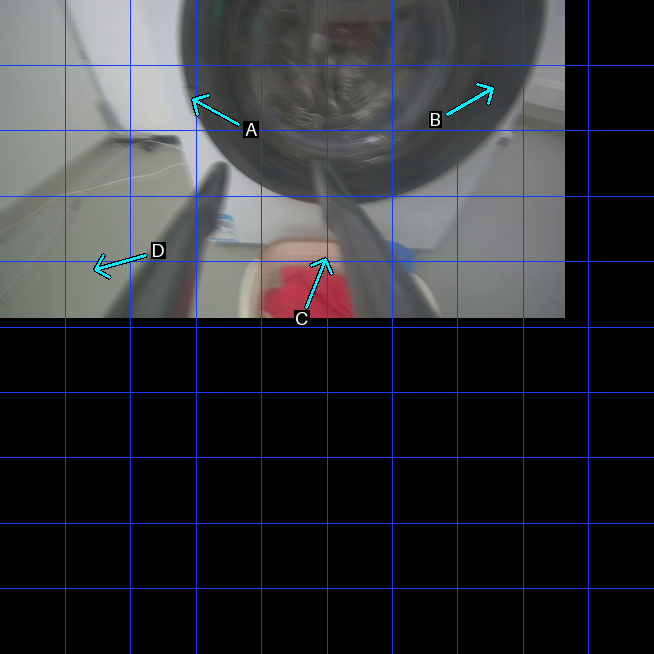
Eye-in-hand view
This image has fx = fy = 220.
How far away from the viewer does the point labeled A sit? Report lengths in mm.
331mm.

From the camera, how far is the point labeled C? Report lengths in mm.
480mm.

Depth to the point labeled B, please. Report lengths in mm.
295mm.

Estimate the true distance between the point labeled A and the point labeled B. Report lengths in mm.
440mm.

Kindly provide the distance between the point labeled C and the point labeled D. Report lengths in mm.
626mm.

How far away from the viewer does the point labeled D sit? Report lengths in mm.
571mm.

